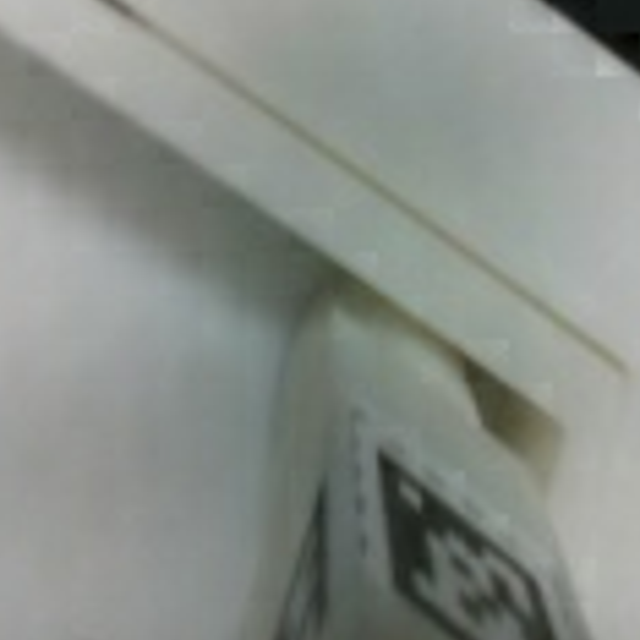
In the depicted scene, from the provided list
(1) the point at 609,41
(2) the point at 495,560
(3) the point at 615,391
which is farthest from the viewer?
(1) the point at 609,41

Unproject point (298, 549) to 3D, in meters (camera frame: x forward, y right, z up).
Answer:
(0.089, -0.002, -0.013)

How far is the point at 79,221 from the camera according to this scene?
0.459ft

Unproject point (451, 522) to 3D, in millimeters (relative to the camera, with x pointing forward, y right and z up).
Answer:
(94, 14, -12)

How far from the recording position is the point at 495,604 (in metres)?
0.086

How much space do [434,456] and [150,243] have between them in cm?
5.7

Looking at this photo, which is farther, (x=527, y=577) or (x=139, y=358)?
(x=139, y=358)

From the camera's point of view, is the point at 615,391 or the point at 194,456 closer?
the point at 615,391

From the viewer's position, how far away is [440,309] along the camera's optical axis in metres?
0.114

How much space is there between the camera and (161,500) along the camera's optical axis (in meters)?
0.146

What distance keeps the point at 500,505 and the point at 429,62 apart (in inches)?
1.29

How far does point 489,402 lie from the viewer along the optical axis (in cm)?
12.2

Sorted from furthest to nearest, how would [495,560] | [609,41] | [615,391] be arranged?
1. [609,41]
2. [615,391]
3. [495,560]

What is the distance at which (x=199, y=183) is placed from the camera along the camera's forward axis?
13.9 cm

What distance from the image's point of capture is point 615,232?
112mm

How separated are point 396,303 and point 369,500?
3.9 centimetres

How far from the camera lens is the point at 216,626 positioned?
15.0cm

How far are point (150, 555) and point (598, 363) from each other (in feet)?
0.250

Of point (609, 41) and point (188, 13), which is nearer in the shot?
point (188, 13)

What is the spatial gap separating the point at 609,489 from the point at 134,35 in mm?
72

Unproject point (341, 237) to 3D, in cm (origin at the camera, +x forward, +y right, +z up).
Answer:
(11.3, 0.3, 0.6)

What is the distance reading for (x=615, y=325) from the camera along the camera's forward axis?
0.375 ft

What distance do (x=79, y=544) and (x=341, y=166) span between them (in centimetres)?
6.4
